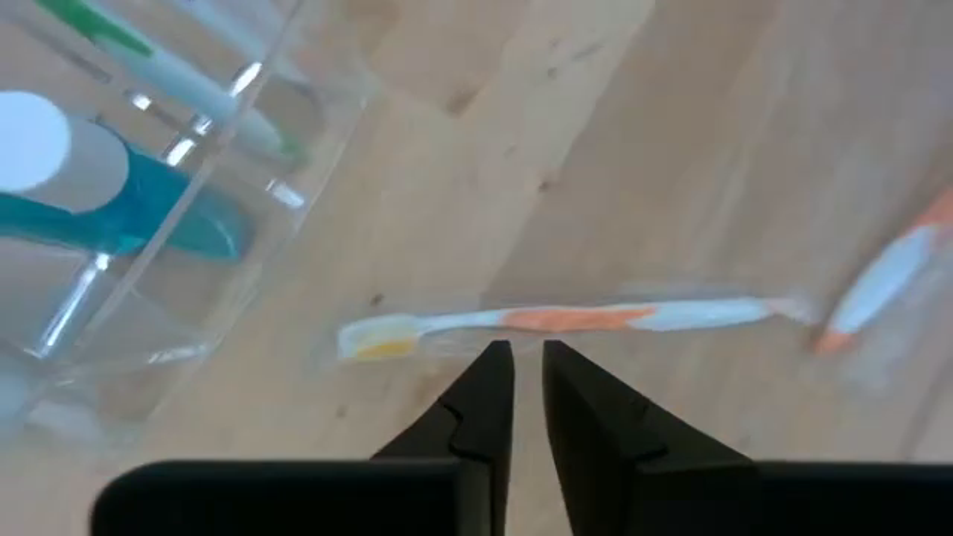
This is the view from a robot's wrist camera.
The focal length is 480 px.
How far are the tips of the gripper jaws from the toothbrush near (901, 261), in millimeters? 194 millimeters
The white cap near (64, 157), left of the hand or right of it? left
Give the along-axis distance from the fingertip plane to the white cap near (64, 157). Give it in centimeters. 1.2 centimeters
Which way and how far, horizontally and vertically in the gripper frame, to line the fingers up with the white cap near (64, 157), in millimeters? left by 103 millimeters; up by 43 millimeters
